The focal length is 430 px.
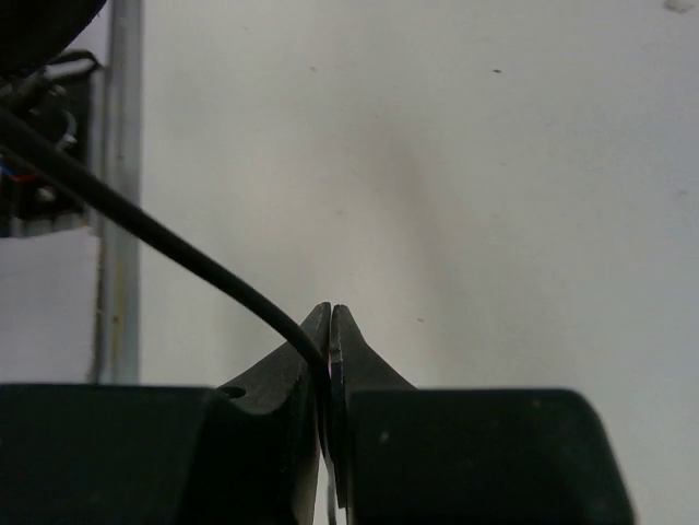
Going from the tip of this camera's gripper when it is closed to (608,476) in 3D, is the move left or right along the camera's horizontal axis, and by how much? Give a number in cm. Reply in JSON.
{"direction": "right", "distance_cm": 2.6}

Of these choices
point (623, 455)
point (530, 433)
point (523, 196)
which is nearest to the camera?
point (530, 433)

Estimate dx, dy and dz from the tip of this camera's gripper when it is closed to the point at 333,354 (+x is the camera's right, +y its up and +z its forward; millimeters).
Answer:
(2, -4, -47)

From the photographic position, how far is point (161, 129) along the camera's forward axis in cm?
49.9

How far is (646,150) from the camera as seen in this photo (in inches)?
16.65

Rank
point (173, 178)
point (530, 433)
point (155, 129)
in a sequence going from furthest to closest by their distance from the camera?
point (155, 129) > point (173, 178) > point (530, 433)

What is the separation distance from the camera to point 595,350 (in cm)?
34.9

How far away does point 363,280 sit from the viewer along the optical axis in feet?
1.295

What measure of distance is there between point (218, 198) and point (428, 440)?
0.449 metres

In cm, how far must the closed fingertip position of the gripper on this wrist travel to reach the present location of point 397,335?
23.0

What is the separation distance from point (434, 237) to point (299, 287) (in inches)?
5.30

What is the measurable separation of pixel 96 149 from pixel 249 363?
310 millimetres

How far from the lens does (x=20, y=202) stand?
456 mm

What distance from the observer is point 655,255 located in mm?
378

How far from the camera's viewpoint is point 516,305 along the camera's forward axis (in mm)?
371

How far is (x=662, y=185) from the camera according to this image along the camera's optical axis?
405mm

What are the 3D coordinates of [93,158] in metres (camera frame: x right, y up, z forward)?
(-0.284, 0.123, 0.470)

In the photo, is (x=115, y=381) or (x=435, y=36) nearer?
(x=115, y=381)

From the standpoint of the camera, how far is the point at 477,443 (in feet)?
0.106

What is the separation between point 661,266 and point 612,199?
0.075 metres

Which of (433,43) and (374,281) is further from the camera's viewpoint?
(433,43)

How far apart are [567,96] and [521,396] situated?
1.702 feet

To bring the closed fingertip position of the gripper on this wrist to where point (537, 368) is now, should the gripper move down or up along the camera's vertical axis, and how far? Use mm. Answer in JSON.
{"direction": "down", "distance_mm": 64}

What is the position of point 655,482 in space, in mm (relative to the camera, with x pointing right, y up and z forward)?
(222, -155, 307)

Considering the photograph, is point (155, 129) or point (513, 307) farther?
point (155, 129)

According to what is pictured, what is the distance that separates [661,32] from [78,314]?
69.7cm

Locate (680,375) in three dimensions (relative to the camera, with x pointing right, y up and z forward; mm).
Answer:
(263, -84, 335)
